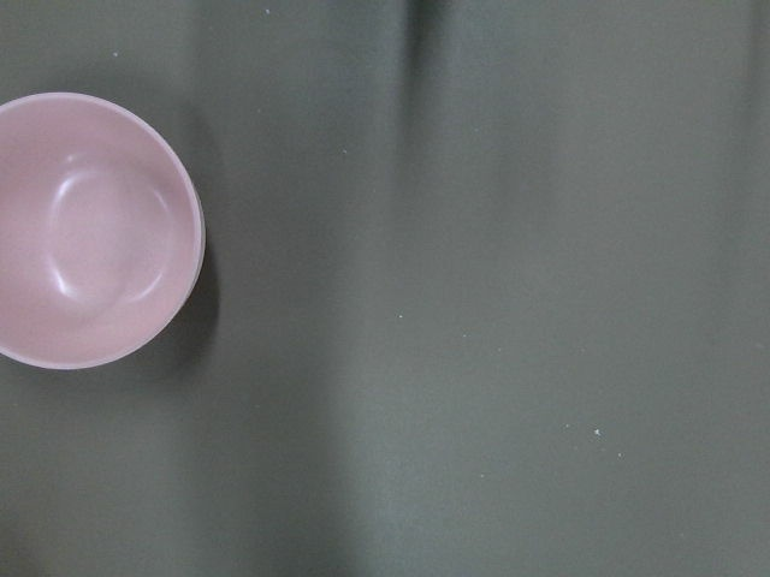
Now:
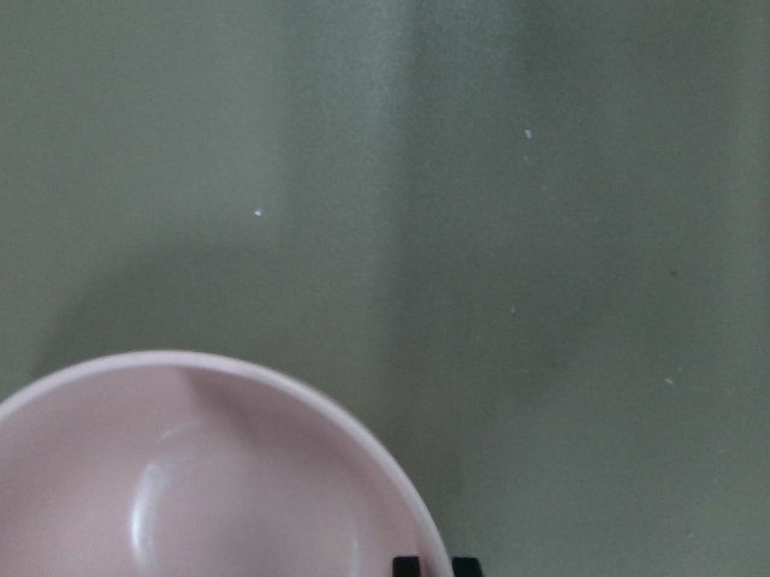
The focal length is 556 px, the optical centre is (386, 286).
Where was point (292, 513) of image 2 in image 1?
[133, 221]
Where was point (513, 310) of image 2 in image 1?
[258, 110]
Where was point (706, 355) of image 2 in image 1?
[365, 136]
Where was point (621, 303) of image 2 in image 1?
[318, 106]
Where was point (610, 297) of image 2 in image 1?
[312, 103]
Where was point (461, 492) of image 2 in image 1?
[230, 213]
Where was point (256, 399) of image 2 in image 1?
[111, 154]
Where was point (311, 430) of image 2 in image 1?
[142, 174]
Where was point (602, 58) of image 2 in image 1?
out of view
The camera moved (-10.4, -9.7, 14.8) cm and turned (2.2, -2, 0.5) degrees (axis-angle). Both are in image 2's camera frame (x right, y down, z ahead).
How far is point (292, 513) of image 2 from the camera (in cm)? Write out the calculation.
In image 1: (133, 221)
Lens distortion: small
Without the rotation = (133, 221) rotated by (-2.2, 2, -0.5) degrees = (156, 245)
Shift in y = 245 − 513 = -268 px
Pixels from centre = 245 − 286 = -41 px
Depth = (focal length × move down − pixels from centre × move ahead) ÷ shift = (556 × (-9.7) − (-41) × 14.8) ÷ (-268) = (-5393.2 − (-606.8)) ÷ (-268) = -4786.4 ÷ (-268) = 17.9 cm
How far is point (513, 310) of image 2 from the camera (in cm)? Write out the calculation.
In image 1: (258, 110)
Lens distortion: small
Without the rotation = (258, 110) rotated by (-2.2, 2, -0.5) degrees = (278, 135)
Shift in x = 278 − 513 = -235 px
Pixels from centre = 278 − 386 = -108 px
Depth = (focal length × move right − pixels from centre × move ahead) ÷ shift = (556 × (-10.4) − (-108) × 14.8) ÷ (-235) = (-5782.4 − (-1598.4)) ÷ (-235) = -4184 ÷ (-235) = 17.8 cm
